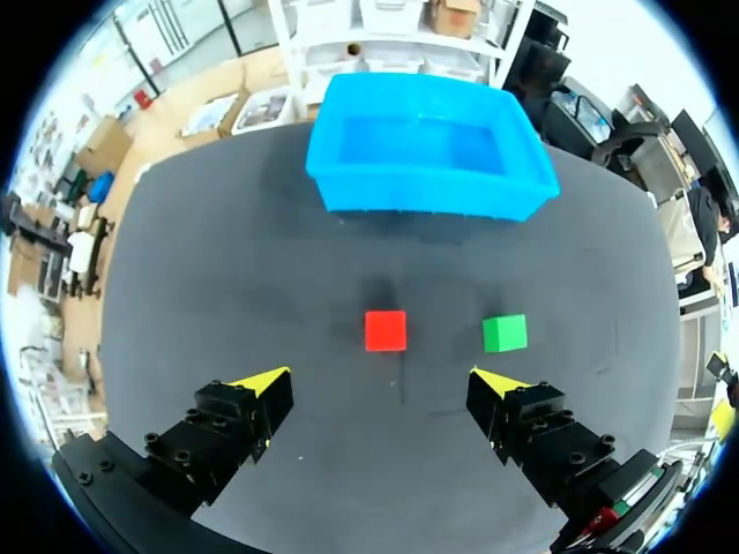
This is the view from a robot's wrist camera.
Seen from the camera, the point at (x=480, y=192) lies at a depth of 0.193 metres.
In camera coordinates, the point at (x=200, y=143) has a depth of 0.920 metres.
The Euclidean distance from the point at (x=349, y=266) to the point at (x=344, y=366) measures 0.090 metres.
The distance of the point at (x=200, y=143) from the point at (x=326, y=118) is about 1.360 metres.
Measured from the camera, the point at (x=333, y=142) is 0.216 metres away.
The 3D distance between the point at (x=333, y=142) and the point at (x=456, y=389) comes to 0.267 metres.
